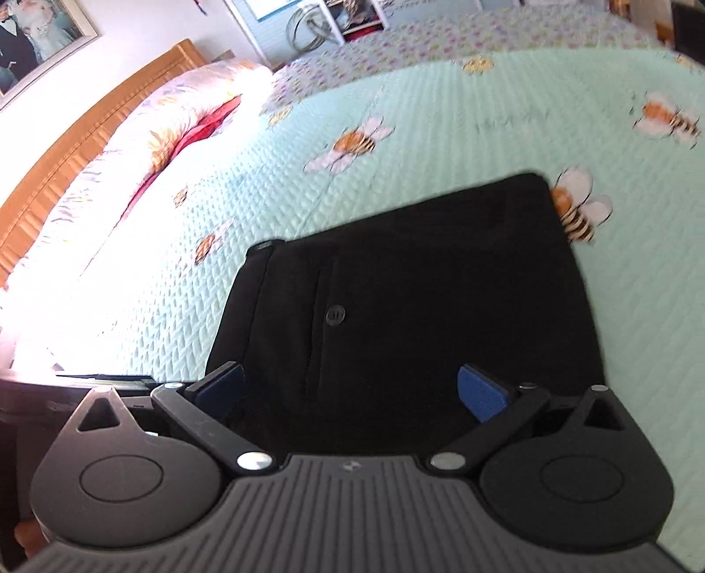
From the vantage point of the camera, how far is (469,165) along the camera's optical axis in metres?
0.375

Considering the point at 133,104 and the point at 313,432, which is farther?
the point at 133,104

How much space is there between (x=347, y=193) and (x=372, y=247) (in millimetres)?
204

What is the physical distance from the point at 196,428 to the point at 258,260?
26.9 centimetres

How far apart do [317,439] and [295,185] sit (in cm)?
44.2

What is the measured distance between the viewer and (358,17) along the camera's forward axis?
184.4cm

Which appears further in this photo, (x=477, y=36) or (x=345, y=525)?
(x=477, y=36)

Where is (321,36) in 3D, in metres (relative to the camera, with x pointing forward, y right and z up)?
(2.003, -0.266, 1.977)

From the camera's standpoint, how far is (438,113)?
493 millimetres

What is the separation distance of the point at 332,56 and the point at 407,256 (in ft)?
4.594

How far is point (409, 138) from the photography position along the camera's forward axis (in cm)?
47.4

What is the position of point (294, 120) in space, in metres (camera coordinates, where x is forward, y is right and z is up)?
(0.774, -0.161, 0.442)

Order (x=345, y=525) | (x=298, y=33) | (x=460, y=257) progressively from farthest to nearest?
1. (x=298, y=33)
2. (x=460, y=257)
3. (x=345, y=525)

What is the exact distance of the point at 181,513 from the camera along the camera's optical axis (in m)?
0.042

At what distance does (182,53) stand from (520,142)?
2.071 meters

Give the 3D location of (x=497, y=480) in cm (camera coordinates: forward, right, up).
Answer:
(5.0, 2.7, -3.7)

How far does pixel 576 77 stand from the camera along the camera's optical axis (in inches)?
16.20

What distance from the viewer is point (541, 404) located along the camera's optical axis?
73 millimetres

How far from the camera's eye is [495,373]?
18.0 cm

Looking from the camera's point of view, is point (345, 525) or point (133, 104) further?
point (133, 104)

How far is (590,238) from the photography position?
0.248m

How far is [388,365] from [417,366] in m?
0.019

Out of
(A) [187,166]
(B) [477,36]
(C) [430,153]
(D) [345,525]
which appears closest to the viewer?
(D) [345,525]
